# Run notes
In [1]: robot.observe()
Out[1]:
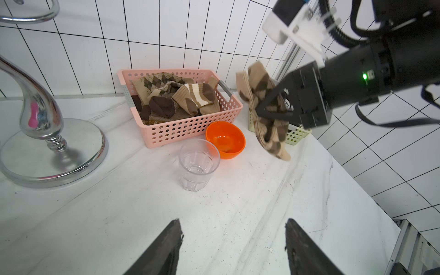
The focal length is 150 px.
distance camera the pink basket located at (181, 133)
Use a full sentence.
The z-distance from the camera to the pink basket located at (181, 133) is 16.0 inches.
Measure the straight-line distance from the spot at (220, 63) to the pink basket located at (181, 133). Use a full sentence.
The distance separating the spot at (220, 63) and the pink basket located at (181, 133) is roughly 13.5 inches.
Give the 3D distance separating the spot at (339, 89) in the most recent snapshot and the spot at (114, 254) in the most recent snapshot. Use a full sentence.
The spot at (114, 254) in the most recent snapshot lies at a distance from the spot at (339, 89) in the most recent snapshot of about 15.2 inches.
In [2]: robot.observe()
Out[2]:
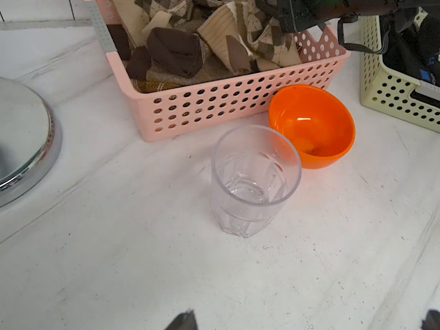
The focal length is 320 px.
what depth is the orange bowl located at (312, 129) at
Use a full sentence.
The distance between the lens and the orange bowl located at (312, 129) is 16.4 inches.
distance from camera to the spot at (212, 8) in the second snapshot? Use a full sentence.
The z-distance from the camera to the spot at (212, 8) in the second snapshot is 17.0 inches.
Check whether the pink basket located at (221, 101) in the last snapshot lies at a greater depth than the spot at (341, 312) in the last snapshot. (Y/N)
Y
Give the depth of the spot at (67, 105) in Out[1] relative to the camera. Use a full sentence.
The picture puts the spot at (67, 105) in Out[1] at a depth of 14.8 inches.
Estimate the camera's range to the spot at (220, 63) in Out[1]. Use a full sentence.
The distance between the lens and the spot at (220, 63) in Out[1] is 23.8 inches.
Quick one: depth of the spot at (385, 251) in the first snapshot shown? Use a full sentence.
The distance between the lens and the spot at (385, 251) in the first snapshot shown is 16.6 inches.
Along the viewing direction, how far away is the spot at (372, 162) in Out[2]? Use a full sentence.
Seen from the camera, the spot at (372, 162) in Out[2] lies at a depth of 16.6 inches.
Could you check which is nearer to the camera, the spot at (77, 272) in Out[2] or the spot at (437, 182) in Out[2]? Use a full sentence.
Weighing the spot at (77, 272) in Out[2] against the spot at (437, 182) in Out[2] for camera distance, the nearer is the spot at (77, 272) in Out[2].
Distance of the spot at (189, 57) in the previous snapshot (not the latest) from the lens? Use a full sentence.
The range from the camera to the spot at (189, 57) in the previous snapshot (not the latest) is 20.7 inches.
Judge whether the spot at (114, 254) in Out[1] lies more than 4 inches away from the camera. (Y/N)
Y
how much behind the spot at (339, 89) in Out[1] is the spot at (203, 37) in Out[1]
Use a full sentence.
Relative to the spot at (339, 89) in Out[1], the spot at (203, 37) in Out[1] is further back by 13.1 inches.
